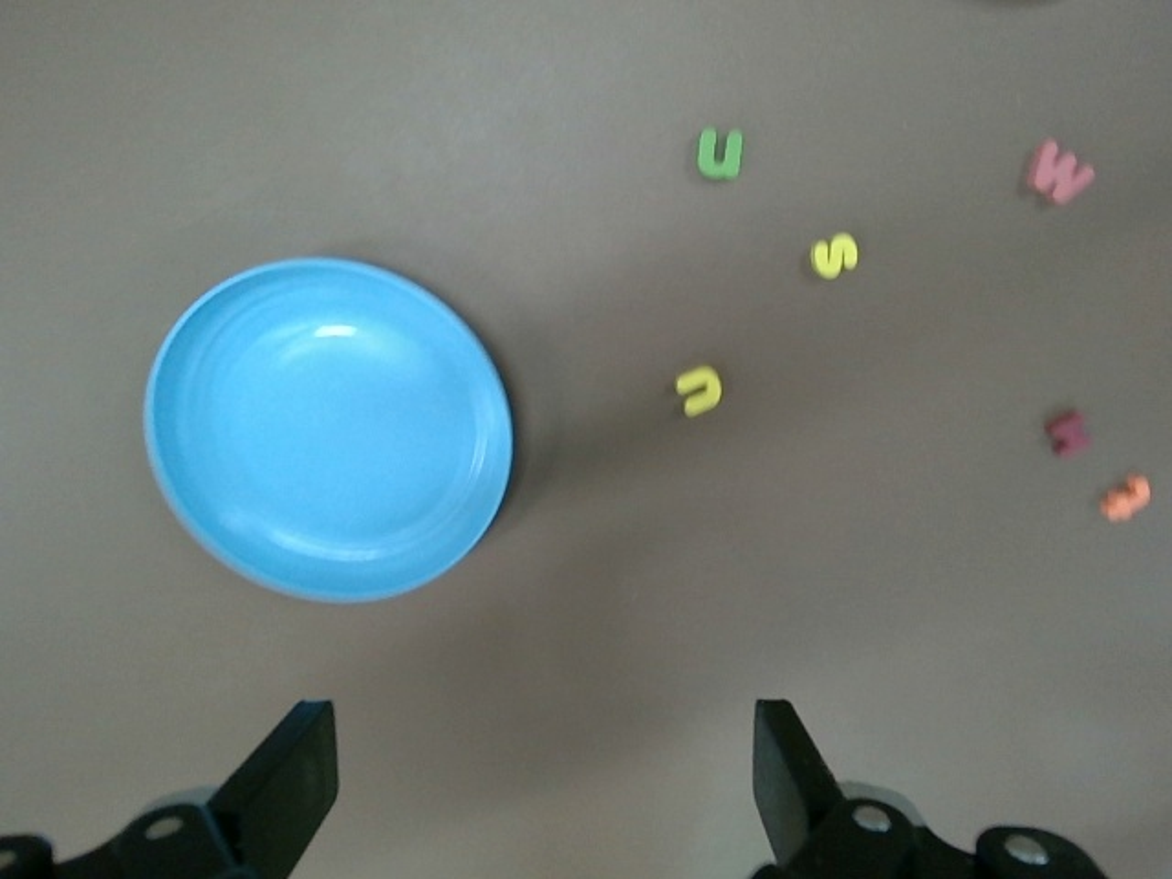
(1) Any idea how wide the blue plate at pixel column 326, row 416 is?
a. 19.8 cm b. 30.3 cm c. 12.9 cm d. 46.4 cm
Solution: a. 19.8 cm
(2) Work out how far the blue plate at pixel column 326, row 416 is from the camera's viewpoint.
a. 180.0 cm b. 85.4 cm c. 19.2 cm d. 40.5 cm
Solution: d. 40.5 cm
